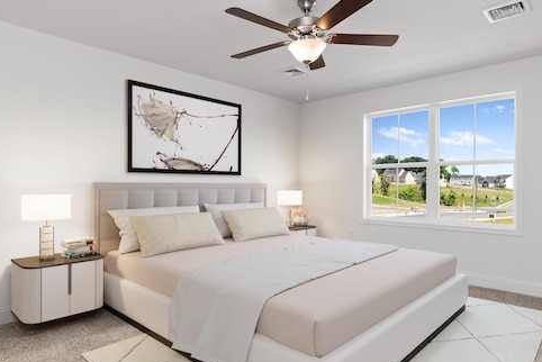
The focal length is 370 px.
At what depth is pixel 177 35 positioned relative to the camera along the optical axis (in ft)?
11.0

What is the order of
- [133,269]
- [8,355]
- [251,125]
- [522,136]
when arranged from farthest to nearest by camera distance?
[251,125], [522,136], [133,269], [8,355]

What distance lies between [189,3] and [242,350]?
244 centimetres

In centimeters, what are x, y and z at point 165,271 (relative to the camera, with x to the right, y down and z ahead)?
(-80, 69, 276)

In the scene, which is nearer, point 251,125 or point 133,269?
point 133,269

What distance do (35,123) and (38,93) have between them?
269 mm

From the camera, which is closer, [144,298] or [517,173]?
[144,298]

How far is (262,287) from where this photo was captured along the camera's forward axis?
221 centimetres

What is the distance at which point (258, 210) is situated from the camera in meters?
4.37

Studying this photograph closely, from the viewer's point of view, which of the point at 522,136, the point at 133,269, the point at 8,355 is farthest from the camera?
the point at 522,136

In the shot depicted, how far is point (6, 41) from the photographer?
122 inches

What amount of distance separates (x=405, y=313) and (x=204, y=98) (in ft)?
11.1

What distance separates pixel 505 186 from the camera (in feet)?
14.3

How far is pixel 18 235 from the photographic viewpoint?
10.4ft

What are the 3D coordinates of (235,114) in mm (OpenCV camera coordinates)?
(-489, -914, 5024)

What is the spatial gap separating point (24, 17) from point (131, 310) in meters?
2.58

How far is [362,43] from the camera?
2.54 metres

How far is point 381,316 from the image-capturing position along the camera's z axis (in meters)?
2.28

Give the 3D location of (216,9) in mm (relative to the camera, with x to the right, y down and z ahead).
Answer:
(-425, -1329, 2852)

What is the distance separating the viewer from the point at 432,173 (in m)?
4.84

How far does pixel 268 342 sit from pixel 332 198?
150 inches

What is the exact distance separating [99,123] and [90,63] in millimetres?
587

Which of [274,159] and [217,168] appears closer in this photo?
[217,168]
